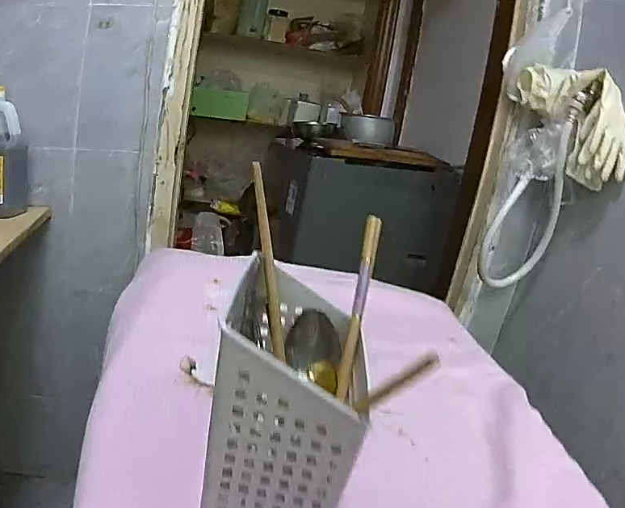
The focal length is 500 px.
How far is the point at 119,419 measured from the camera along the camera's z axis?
368 millimetres

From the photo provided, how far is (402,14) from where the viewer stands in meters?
2.04

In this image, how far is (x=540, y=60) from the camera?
37.20 inches

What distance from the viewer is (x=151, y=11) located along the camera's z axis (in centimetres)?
83.4

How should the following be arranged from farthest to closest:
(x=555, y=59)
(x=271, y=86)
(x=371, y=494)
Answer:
(x=271, y=86), (x=555, y=59), (x=371, y=494)

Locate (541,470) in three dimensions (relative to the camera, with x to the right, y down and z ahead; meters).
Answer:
(0.235, 0.196, 0.423)

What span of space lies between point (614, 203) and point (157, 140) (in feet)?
2.95

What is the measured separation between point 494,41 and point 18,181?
3.562 feet

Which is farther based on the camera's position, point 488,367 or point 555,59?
point 555,59

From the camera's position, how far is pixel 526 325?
1.10m

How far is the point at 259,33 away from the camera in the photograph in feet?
6.75

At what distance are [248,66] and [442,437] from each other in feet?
6.74

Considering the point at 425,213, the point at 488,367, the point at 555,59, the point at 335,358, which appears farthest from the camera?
the point at 425,213

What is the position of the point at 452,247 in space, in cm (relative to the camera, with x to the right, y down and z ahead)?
(35.0, -2.8, 121.8)

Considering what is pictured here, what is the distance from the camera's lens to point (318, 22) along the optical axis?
2143 millimetres

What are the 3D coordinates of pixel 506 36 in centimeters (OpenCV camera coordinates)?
(46.4, -53.7, 104.2)

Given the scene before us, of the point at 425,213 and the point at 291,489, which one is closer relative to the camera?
the point at 291,489

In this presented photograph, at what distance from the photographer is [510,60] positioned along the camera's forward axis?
3.223 ft

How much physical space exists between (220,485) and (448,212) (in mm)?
1408

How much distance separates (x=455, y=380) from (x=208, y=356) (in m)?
0.29

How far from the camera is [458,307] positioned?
1185 millimetres

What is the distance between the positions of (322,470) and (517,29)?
1127 millimetres

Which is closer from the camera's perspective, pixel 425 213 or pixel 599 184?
pixel 599 184
